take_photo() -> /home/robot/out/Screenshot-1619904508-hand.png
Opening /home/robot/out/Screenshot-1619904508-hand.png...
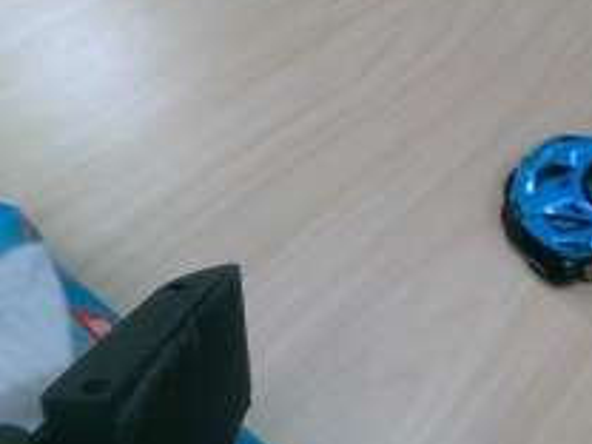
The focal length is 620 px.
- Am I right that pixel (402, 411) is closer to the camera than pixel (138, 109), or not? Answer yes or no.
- Yes.
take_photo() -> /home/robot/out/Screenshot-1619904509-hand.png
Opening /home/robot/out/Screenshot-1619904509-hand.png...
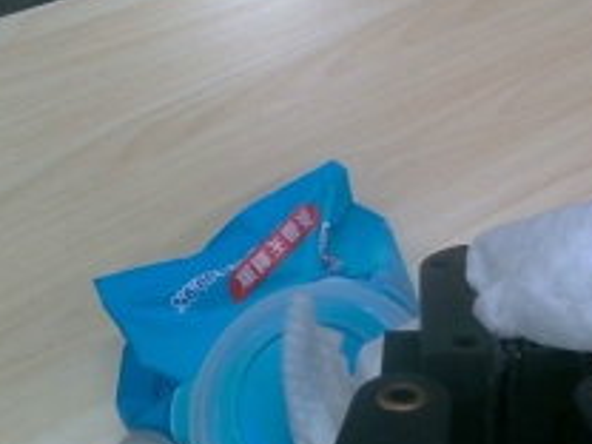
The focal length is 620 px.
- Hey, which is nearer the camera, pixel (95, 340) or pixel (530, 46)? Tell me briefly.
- Pixel (95, 340) is closer.
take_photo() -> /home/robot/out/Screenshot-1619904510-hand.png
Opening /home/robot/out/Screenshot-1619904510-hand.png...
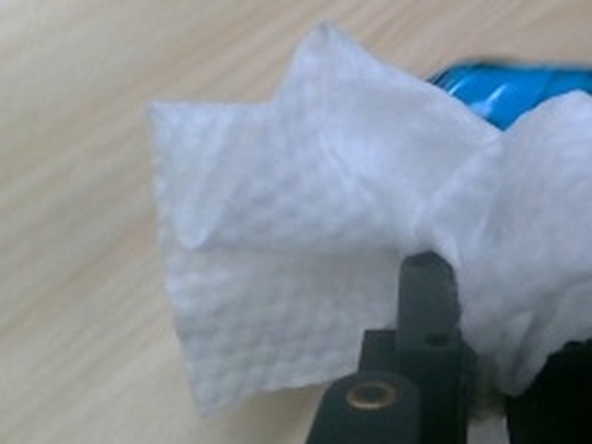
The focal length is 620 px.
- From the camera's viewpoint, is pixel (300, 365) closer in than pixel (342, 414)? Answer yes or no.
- No.
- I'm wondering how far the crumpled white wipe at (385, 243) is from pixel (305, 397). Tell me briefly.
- About 0.047m apart.
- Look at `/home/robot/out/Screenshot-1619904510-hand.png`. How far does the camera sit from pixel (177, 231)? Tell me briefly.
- Maybe 0.102m.
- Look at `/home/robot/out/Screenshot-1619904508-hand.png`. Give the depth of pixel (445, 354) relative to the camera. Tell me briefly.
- The camera is 0.236m from pixel (445, 354).
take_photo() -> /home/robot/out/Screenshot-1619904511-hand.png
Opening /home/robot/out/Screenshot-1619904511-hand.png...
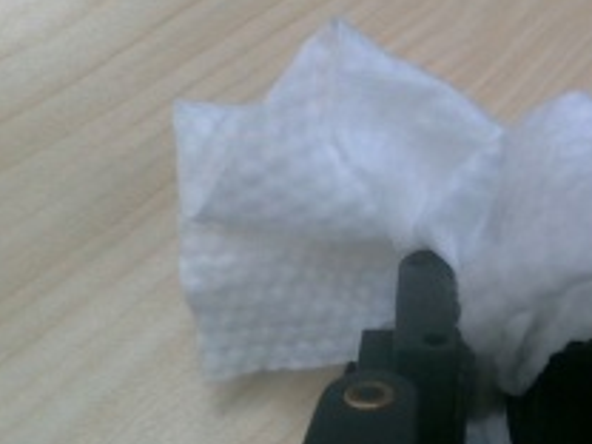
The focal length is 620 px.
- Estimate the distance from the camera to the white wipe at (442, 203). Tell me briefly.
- Around 0.092m.
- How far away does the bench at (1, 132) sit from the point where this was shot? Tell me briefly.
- Around 0.151m.
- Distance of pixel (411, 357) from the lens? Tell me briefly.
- That's 0.069m.
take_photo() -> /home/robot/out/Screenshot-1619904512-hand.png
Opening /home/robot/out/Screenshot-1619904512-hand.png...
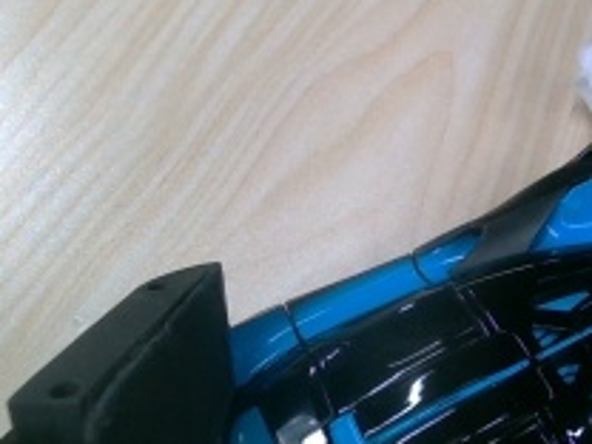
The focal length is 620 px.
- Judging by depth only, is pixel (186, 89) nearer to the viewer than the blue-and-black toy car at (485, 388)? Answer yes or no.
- No.
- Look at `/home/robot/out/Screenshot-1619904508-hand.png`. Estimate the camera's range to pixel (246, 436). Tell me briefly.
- That's 0.201m.
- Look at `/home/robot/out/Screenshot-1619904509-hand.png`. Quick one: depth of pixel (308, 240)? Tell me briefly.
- Estimated at 0.240m.
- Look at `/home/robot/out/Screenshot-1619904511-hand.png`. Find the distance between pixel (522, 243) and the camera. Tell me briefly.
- 0.081m.
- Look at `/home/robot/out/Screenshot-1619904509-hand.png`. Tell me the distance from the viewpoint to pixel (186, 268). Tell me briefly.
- Pixel (186, 268) sits about 0.249m away.
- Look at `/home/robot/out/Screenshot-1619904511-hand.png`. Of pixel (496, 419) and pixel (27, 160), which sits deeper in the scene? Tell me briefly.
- Pixel (27, 160), I'd say.
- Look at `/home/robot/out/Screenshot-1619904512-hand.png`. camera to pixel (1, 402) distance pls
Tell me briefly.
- Roughly 0.133m.
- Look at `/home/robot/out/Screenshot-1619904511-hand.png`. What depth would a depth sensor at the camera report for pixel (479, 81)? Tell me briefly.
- 0.165m or so.
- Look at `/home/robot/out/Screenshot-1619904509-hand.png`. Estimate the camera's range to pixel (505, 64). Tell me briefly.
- Maybe 0.347m.
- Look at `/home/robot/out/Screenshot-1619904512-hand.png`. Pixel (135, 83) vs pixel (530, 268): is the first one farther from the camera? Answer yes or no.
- Yes.
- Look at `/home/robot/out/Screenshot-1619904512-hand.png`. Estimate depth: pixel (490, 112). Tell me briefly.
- Roughly 0.156m from the viewpoint.
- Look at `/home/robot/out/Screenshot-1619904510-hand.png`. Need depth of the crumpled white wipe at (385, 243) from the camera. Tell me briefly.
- Estimated at 0.096m.
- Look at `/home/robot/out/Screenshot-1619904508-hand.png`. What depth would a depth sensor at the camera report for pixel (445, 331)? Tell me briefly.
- About 0.242m from the camera.
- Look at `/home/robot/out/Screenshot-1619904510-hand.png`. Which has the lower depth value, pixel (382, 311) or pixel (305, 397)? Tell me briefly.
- Pixel (382, 311) is in front.
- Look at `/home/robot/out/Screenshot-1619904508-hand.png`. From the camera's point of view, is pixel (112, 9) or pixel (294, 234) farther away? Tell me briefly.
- Pixel (112, 9), by depth.
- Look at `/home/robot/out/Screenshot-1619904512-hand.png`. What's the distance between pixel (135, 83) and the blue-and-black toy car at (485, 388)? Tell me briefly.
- 0.129m or so.
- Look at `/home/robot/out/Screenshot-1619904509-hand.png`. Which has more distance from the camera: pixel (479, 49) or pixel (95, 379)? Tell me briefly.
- Pixel (479, 49) sits farther back.
